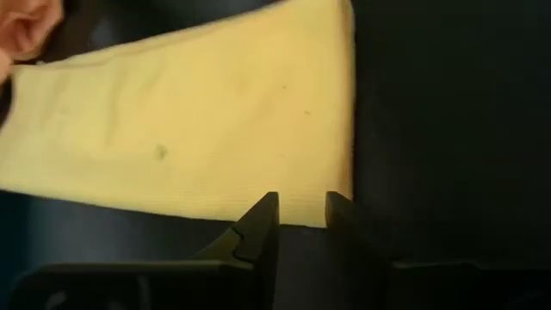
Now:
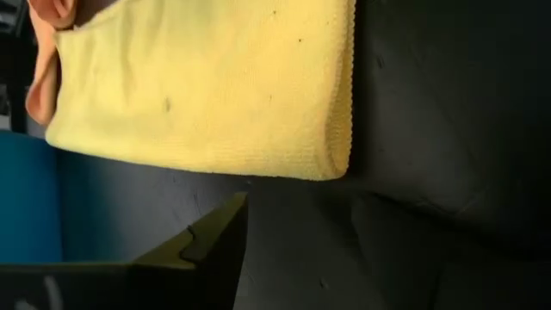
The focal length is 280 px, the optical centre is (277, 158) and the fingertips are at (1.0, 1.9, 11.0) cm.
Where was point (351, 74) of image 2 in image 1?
[352, 145]
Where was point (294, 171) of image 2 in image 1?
[306, 218]
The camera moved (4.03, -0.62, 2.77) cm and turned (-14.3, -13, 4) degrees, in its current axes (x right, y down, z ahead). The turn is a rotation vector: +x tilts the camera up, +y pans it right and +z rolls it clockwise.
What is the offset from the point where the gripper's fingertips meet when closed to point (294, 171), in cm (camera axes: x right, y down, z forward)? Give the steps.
In image 1: (306, 218)
Lens distortion: small
Without the rotation = (306, 218) rotated by (14.3, 13, -4) degrees = (374, 144)
Disparity in x = 374 - 294 = 80 px
Pixels from centre = 374 - 277 = 97 px
Depth = (focal length · move right - pixels from centre · move ahead) / disparity = (280 · 4.03 - 97 · 2.77) / 80 = (1128.4 - 268.69) / 80 = 859.71 / 80 = 10.7 cm
Right of the camera = (x - centre x) · depth / focal length = (294 - 277) · 10.7 / 280 = 0.6 cm
Down from the camera = (y - centre y) · depth / focal length = (171 - 158) · 10.7 / 280 = 0.5 cm
Offset = (right, down, depth) - fingertips = (0.6, 0.5, 10.7) - (1.0, 1.9, 11.0) = (-0.4, -1.4, -0.3) cm
Between the fingers? maybe
